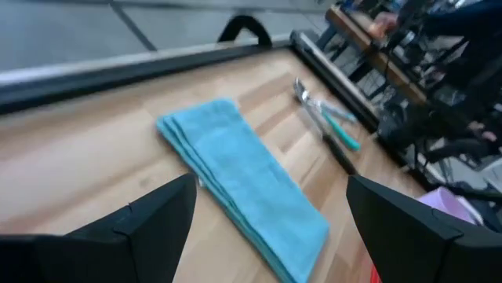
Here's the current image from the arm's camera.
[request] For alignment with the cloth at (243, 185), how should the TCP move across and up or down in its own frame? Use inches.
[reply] 0.9 in left; 3.7 in down
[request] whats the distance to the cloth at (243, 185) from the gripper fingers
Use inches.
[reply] 7.6 in
